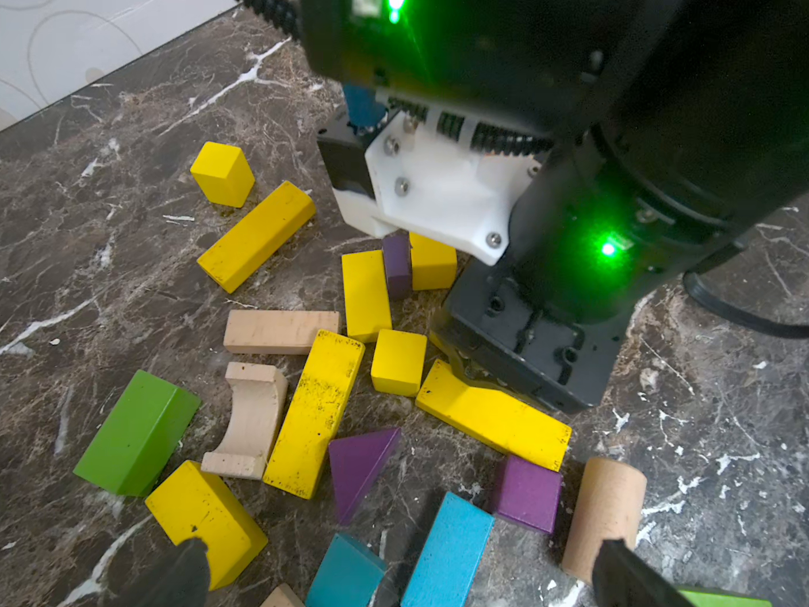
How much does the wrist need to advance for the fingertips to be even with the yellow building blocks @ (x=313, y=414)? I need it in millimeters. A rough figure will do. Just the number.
123
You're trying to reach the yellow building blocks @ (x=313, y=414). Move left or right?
left
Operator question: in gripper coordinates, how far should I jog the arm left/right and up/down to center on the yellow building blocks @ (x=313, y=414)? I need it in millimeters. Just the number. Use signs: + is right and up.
(-52, -51)
